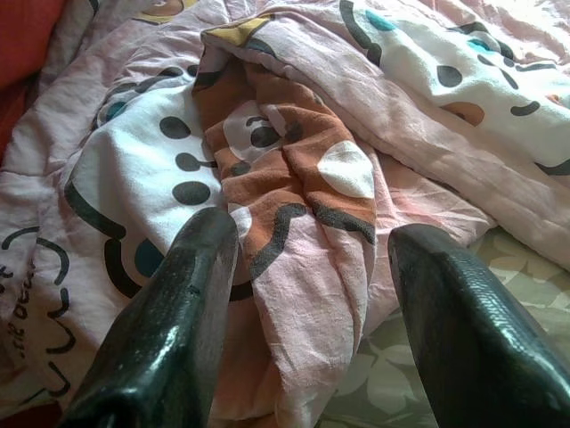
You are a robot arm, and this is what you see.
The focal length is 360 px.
Please report the distance between the lens and the surface at (283, 127). [centimetres] A rough figure will do.
23

Length of the straight line joining the surface at (29, 72) and the surface at (331, 241)? [centimetres] A rough figure will do.
30

Is the surface at (524, 37) farther from the camera than the surface at (248, 167), or is it the other way around?
surface at (524, 37)

